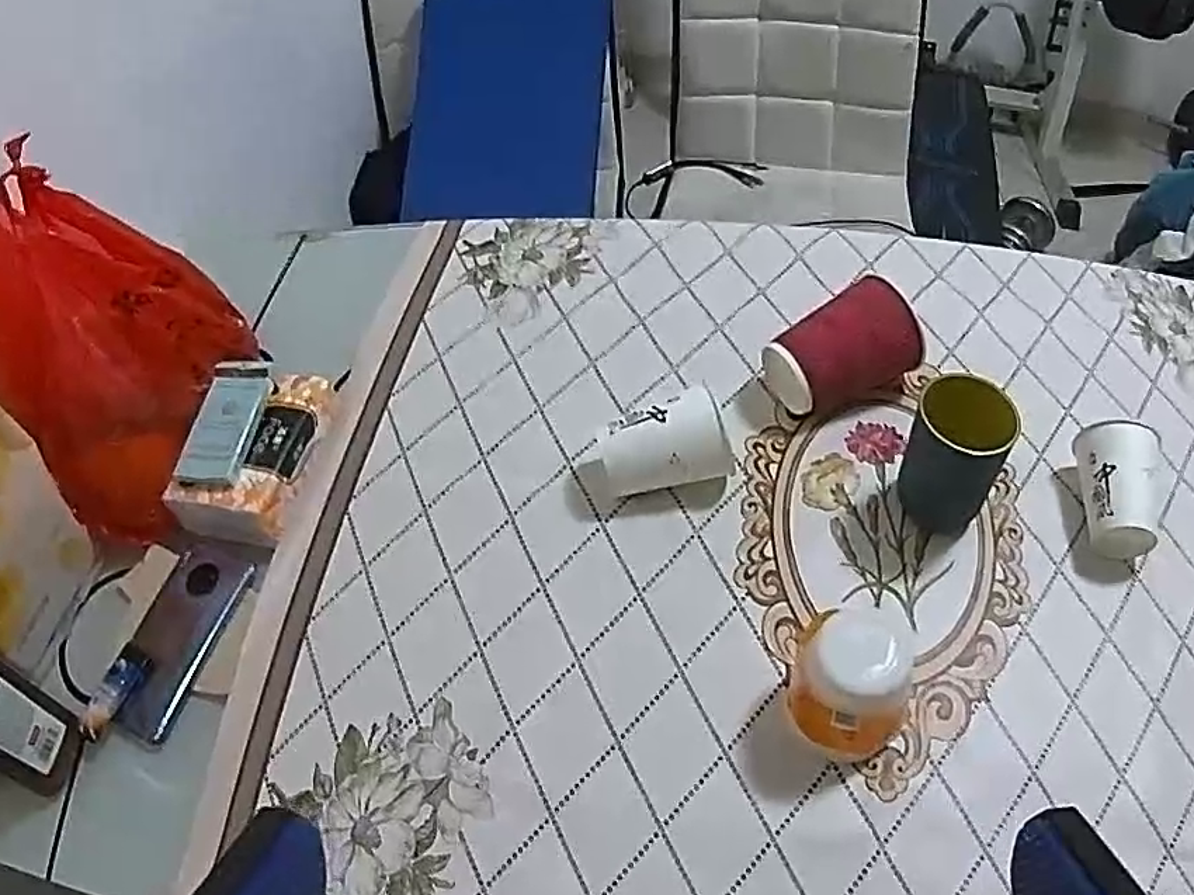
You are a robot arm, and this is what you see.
In an upside-down mirrored copy of this picture, flipped only top to bottom, which half holds the white paper cup at (1114, 455): left or right? Right
If you counted objects on each side of the photo's vertical midline, which side's count, right or left, would leave out the dark green cup at (965, 417)? Left
Would panning the wrist camera slightly left bring the white lid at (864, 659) nearer the image centre? No
Suppose the white lid gets flicked horizontally so it crosses the whole picture before leaving. Does it go left or right? Left
Interpolating halfway from the dark red ribbed cup at (856, 342) toward the white paper cup at (1114, 455), is the new point to the right or left of where you started? Right
